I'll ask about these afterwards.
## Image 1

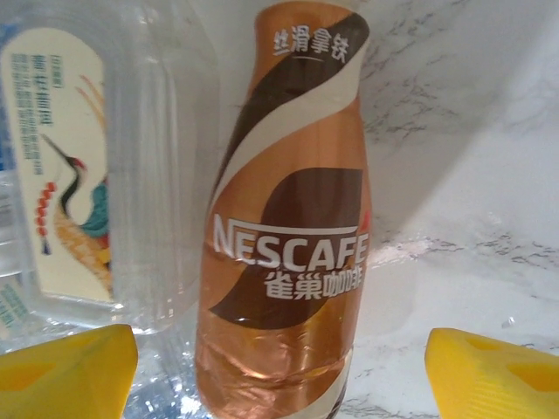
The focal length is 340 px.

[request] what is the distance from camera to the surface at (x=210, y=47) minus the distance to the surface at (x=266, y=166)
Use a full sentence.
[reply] Along the optical axis, the surface at (x=210, y=47) is offset behind the surface at (x=266, y=166) by 4.1 cm.
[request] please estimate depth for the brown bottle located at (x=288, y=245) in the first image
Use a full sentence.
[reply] Measured from the camera, the brown bottle located at (x=288, y=245) in the first image is 9.5 cm away.
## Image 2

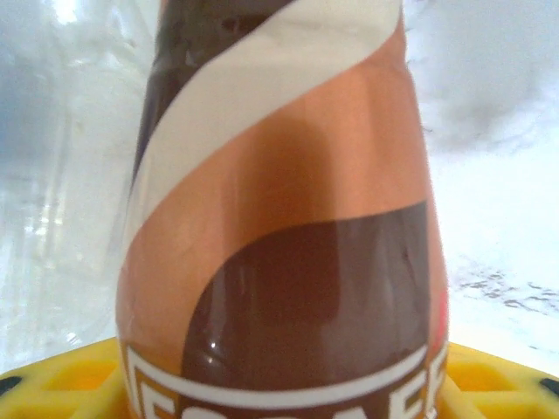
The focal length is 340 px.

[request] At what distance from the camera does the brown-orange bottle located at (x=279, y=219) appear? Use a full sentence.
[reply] The estimated depth of the brown-orange bottle located at (x=279, y=219) from the camera is 5.7 cm.
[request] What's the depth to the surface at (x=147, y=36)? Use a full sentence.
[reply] In this image, the depth of the surface at (x=147, y=36) is roughly 11.3 cm.
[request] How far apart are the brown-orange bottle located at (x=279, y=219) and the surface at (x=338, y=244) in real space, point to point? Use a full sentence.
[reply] The surface at (x=338, y=244) lies at a distance from the brown-orange bottle located at (x=279, y=219) of about 1.1 cm.
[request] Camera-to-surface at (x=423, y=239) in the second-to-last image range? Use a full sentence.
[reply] The surface at (x=423, y=239) in the second-to-last image lies at roughly 14.6 cm from the camera.
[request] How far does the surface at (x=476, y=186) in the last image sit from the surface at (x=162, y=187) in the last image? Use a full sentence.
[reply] The vector from the surface at (x=162, y=187) in the last image to the surface at (x=476, y=186) in the last image has a length of 9.6 cm.
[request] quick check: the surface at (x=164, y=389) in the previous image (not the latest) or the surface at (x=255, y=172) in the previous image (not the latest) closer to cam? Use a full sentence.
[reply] From the camera's viewpoint, the closer of the surface at (x=164, y=389) in the previous image (not the latest) and the surface at (x=255, y=172) in the previous image (not the latest) is the surface at (x=255, y=172) in the previous image (not the latest).
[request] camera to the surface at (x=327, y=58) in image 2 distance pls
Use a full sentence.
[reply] Judging by eye, the surface at (x=327, y=58) in image 2 is 6.4 cm from the camera.
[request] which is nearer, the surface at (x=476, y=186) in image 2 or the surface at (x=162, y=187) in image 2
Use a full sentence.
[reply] Measured from the camera, the closer of the surface at (x=476, y=186) in image 2 and the surface at (x=162, y=187) in image 2 is the surface at (x=162, y=187) in image 2.
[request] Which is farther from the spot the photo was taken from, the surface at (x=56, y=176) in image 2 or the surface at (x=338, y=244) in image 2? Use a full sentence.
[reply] Of the surface at (x=56, y=176) in image 2 and the surface at (x=338, y=244) in image 2, the more remote from the camera is the surface at (x=56, y=176) in image 2.
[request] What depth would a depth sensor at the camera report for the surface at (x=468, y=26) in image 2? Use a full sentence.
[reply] The distance between the lens and the surface at (x=468, y=26) in image 2 is 9.7 cm.
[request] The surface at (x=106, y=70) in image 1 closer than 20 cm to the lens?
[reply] Yes.
